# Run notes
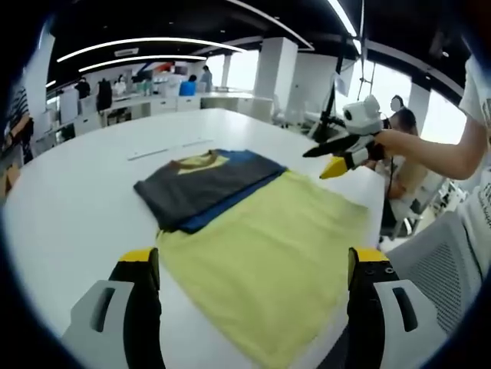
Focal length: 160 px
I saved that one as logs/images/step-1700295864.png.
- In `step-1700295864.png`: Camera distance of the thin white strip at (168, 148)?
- It's 447 mm away.
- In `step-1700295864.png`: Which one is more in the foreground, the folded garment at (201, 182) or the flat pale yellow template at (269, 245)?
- The flat pale yellow template, it seems.
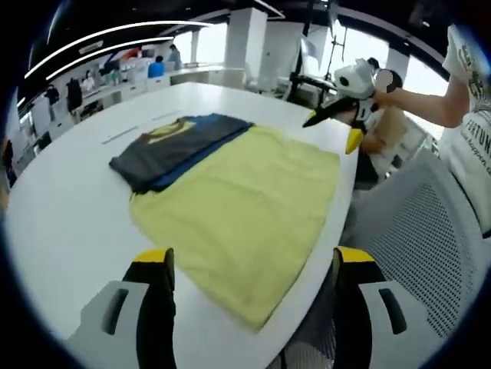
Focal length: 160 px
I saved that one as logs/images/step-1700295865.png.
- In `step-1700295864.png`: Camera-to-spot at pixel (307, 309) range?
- 143 mm, roughly.
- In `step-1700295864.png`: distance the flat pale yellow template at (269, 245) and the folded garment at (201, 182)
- That's roughly 184 mm.
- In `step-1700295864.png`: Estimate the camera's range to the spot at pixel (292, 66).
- The spot at pixel (292, 66) sits about 3457 mm away.
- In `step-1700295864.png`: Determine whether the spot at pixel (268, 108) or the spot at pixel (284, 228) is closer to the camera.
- The spot at pixel (284, 228) is in front.
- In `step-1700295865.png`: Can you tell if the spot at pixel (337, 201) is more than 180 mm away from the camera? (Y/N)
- Y
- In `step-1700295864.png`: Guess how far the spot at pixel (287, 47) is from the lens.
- The spot at pixel (287, 47) sits about 2966 mm away.
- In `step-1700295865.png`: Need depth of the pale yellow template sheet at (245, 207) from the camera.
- It's roughly 220 mm from the lens.
